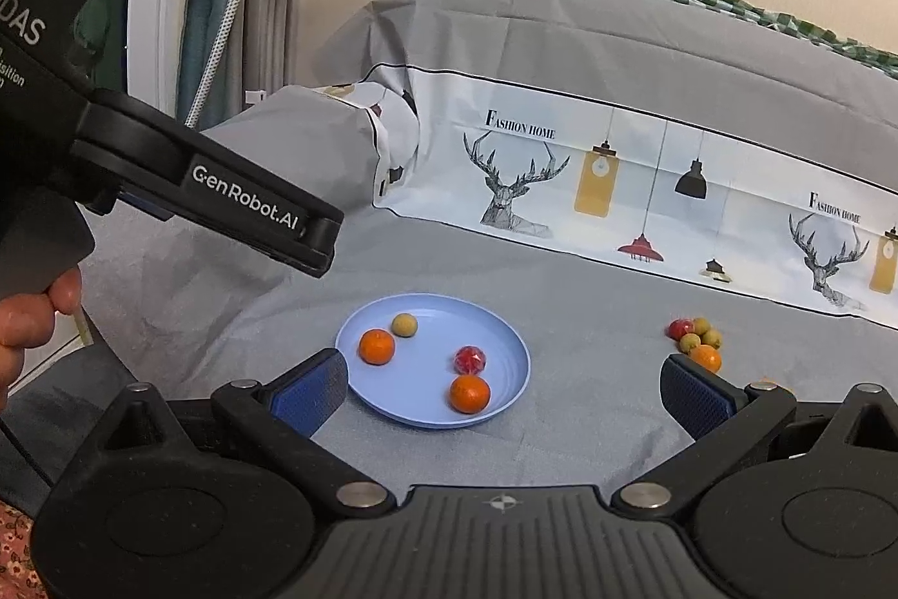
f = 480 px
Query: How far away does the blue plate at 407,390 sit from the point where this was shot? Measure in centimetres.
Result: Close to 44.5 centimetres.
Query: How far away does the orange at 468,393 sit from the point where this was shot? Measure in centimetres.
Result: Close to 42.7 centimetres.
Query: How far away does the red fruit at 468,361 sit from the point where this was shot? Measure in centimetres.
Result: Close to 47.1 centimetres.
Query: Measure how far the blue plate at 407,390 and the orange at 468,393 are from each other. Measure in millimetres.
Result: I get 63 millimetres.
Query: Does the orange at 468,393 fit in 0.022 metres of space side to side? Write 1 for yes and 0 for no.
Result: 0
